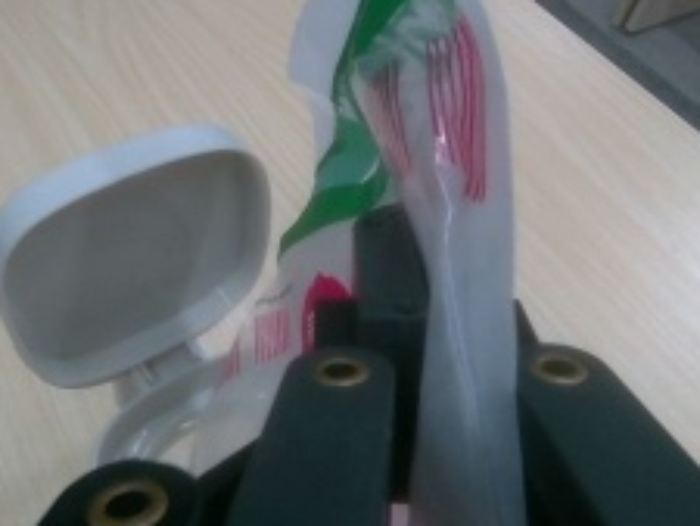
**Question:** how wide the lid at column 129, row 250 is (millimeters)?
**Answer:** 73

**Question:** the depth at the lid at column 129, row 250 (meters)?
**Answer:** 0.171

